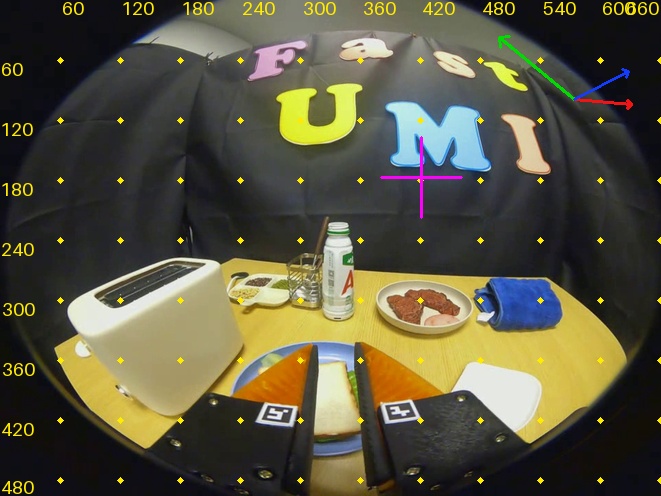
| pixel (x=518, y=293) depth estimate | 12.4 inches. |
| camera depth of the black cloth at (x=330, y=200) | 28.0 inches. |
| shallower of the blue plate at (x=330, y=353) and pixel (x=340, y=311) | The blue plate at (x=330, y=353). |
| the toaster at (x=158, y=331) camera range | 5.9 inches. |
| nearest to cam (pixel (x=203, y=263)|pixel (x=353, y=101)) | Pixel (x=203, y=263). |
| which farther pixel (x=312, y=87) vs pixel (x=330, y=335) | Pixel (x=312, y=87). |
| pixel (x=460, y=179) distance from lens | 23.5 inches. |
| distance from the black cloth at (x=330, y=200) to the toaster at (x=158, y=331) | 25.4 inches. |
